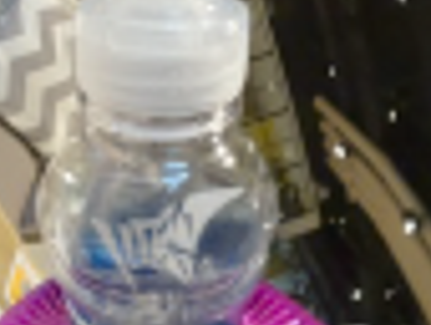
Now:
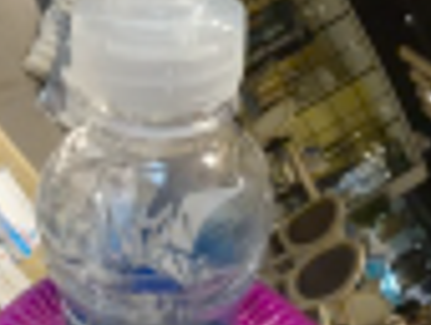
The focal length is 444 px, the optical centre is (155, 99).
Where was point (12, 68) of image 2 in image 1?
out of view
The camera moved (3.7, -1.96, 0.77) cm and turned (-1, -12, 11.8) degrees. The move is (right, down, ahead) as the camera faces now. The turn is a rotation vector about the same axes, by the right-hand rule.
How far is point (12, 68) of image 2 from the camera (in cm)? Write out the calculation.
Same point in image 1: out of view, so can't triangulate
Depth by eye ≈ 108.8 cm
